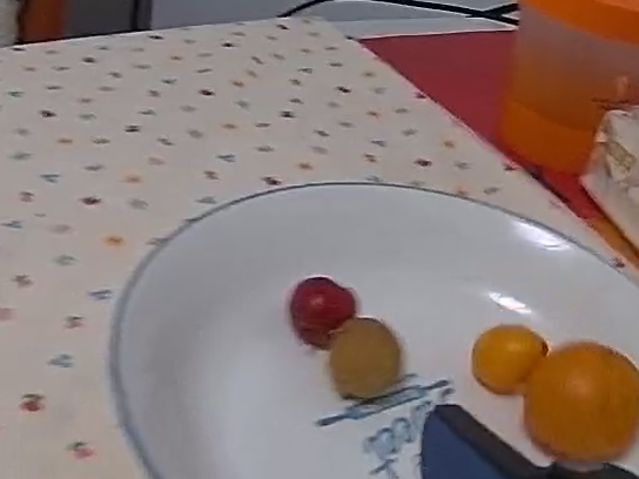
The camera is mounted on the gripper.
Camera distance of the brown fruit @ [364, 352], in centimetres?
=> 28.1
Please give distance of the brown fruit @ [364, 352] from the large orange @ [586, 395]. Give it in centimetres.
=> 7.5
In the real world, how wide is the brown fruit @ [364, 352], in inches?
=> 1.0
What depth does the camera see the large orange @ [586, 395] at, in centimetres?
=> 25.7
